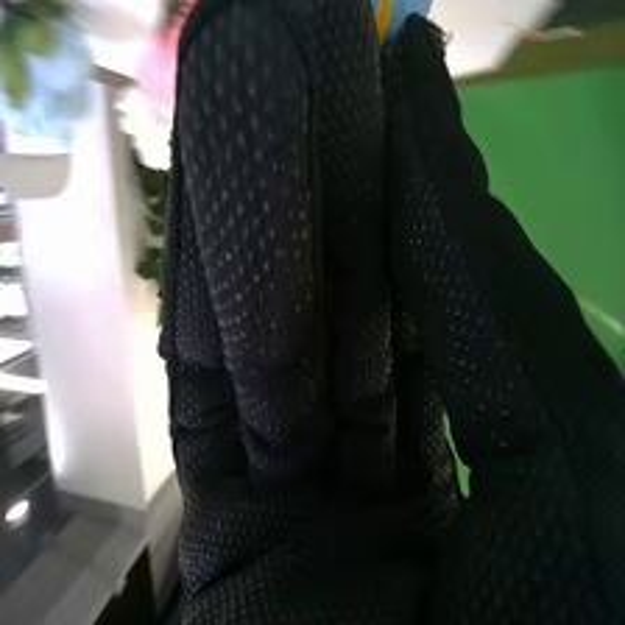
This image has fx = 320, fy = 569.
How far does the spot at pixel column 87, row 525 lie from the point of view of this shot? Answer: about 3.12 m
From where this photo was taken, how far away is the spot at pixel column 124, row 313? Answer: about 2.85 m
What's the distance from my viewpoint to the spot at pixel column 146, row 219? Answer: about 2.93 m
